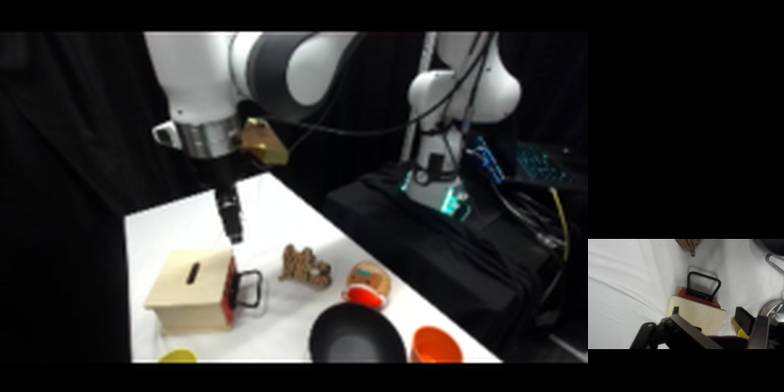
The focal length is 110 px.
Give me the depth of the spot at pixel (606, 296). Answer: 40.1 cm.
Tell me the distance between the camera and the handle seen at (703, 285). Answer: 36.7 cm.
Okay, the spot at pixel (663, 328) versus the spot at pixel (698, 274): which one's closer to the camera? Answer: The spot at pixel (663, 328).
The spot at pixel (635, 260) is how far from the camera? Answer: 35.5 cm.
